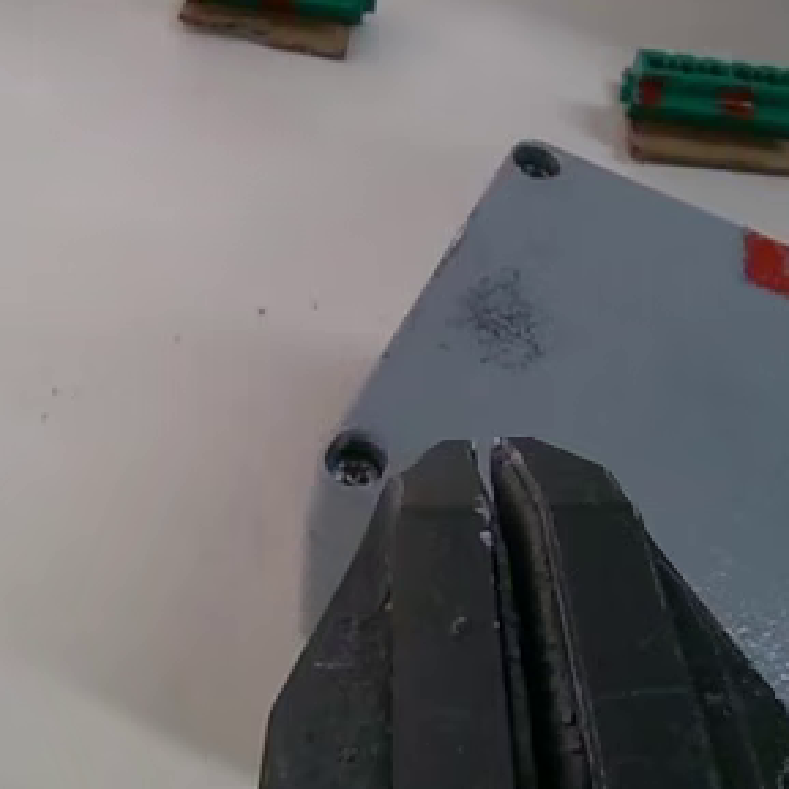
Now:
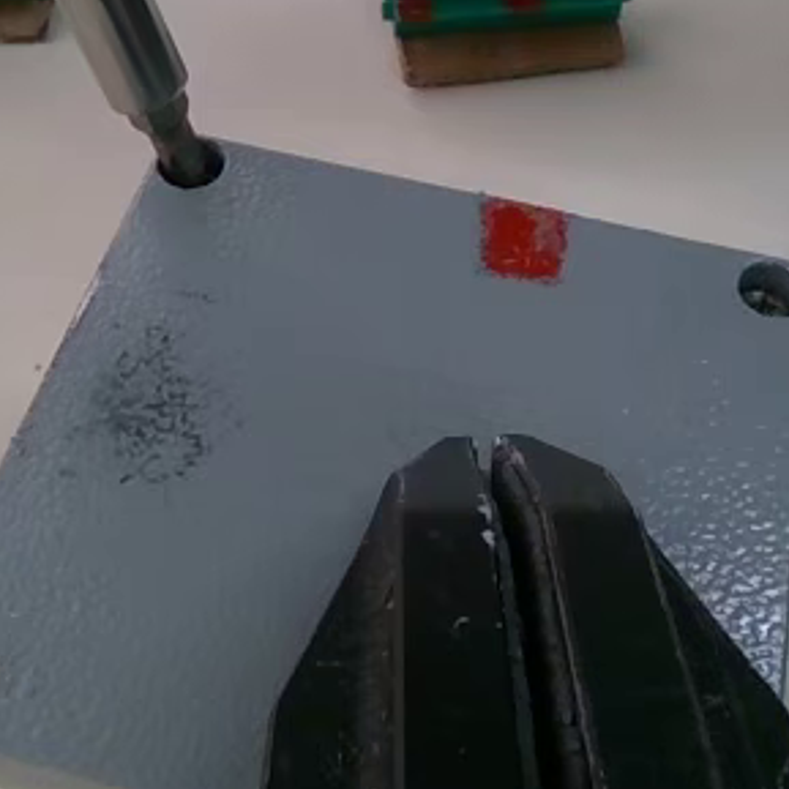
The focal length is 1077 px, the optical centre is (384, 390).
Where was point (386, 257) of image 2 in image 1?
[671, 255]
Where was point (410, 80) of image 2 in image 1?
[633, 151]
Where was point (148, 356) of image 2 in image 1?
[503, 283]
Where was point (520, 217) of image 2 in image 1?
[772, 249]
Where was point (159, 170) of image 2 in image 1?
[515, 159]
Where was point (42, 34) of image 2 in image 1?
[341, 54]
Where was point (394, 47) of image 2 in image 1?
[623, 123]
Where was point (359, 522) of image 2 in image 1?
[641, 422]
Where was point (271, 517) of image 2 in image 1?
[582, 405]
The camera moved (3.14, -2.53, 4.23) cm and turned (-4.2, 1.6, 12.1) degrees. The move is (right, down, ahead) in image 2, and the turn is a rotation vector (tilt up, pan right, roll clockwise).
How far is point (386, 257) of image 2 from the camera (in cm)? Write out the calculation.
Match in image 1: (671, 255)
Lens distortion: small
Without the rotation = (671, 255) rotated by (4.2, -1.6, -12.1) degrees = (600, 121)
Parallax in x = 600 - 386 = 214 px
Pixels from centre = 600 - 384 = 216 px
Depth = (focal length * move right - pixels from centre * move ahead) / parallax = (1077 * 3.14 - 216 * 4.23) / 214 = (3381.78 - 913.68) / 214 = 2468.1 / 214 = 11.5 cm
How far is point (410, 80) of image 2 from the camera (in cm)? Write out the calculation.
Match in image 1: (633, 151)
Lens distortion: small
Without the rotation = (633, 151) rotated by (4.2, -1.6, -12.1) degrees = (542, 24)
Parallax in x = 542 - 410 = 132 px
Pixels from centre = 542 - 384 = 158 px
Depth = (focal length * move right - pixels from centre * move ahead) / parallax = (1077 * 3.14 - 158 * 4.23) / 132 = (3381.78 - 668.34) / 132 = 2713.44 / 132 = 20.6 cm
